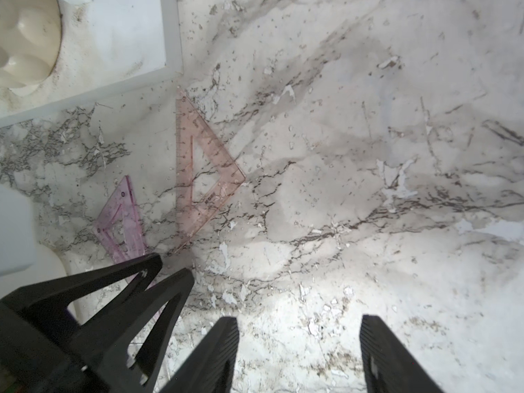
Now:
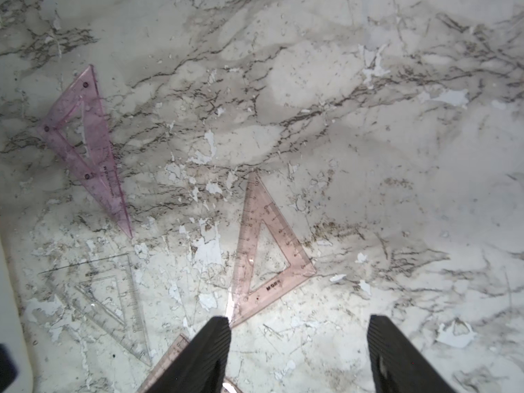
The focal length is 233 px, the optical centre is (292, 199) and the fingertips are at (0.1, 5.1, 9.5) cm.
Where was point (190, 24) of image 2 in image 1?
[202, 137]
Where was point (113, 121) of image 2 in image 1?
[145, 226]
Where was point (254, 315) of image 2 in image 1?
out of view
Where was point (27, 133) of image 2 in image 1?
[87, 230]
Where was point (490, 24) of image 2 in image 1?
out of view
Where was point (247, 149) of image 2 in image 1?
[258, 264]
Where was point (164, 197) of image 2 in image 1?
[188, 299]
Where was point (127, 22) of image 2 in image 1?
[152, 136]
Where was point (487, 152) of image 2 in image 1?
out of view
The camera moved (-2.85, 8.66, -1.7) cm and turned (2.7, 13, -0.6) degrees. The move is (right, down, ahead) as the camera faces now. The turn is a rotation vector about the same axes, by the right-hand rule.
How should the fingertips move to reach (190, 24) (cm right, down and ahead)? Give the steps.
In image 1: (202, 137)
Lens distortion: small
With the camera's turn undone = (202, 137) rotated by (-2.7, -13, 0.6) degrees = (137, 140)
Disparity in y = 140 - 24 = 116 px
Pixels from centre = 140 - 199 = -59 px
Depth = (focal length · move down - pixels from centre · move ahead) / disparity = (233 · 8.66 - (-59) · (-1.7)) / 116 = (2017.78 - 100.3) / 116 = 1917.48 / 116 = 16.5 cm
Right of the camera ≈ -7.3 cm
Down from the camera ≈ -11.6 cm
Offset = (right, down, depth) - fingertips = (-7.3, -11.6, 16.5) - (0.1, 5.1, 9.5) = (-7.4, -16.7, 7.0) cm
Would the fingertips close on that exact spot? no
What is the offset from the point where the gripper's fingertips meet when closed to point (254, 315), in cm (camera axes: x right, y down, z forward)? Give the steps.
In image 1: out of view, so can't triangulate
Depth ≈ 17.8 cm
Right of the camera ≈ -2.9 cm
Down from the camera ≈ 8.2 cm
Offset = (right, down, depth) - fingertips = (-2.9, 8.2, 17.8) - (0.1, 5.1, 9.5) = (-3.0, 3.1, 8.3) cm
Would the fingertips close on that exact spot? no
